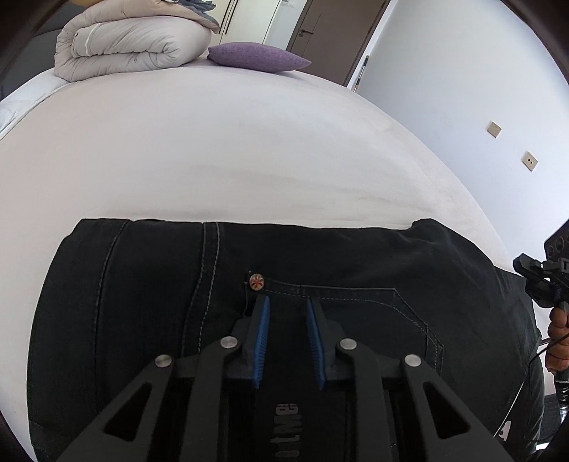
(1) Determine whether the bed seen at 249,149 is located at a distance greater than 30 centimetres from the camera.
Solution: no
(2) Determine whether the spot at pixel 112,159 is located at a distance greater than 41 centimetres from the camera.
Solution: no
(3) Determine whether the spot at pixel 373,368 is located at a distance greater than 3 centimetres from the camera.
Solution: yes
(4) Determine whether the spot at pixel 433,294 is located at a distance greater than 8.5 centimetres from the camera.
Solution: yes
(5) Determine whether the spot at pixel 247,60 is located at a distance greater than 50 centimetres from the camera.
Solution: yes
